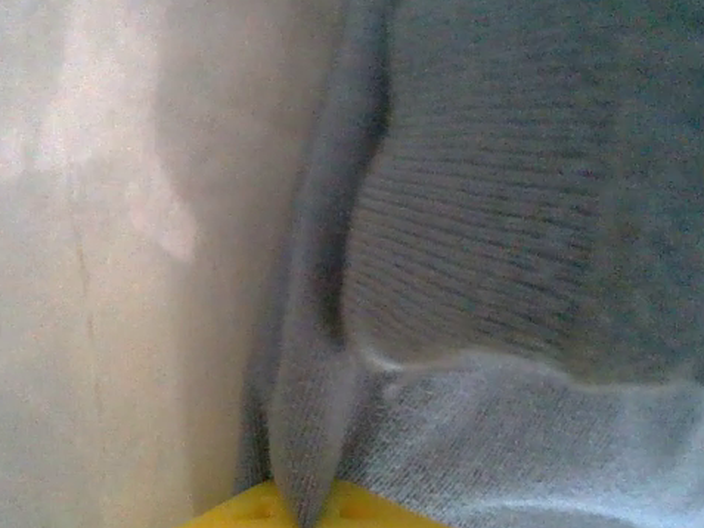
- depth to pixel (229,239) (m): 0.07
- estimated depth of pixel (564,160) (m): 0.07
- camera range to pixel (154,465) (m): 0.08
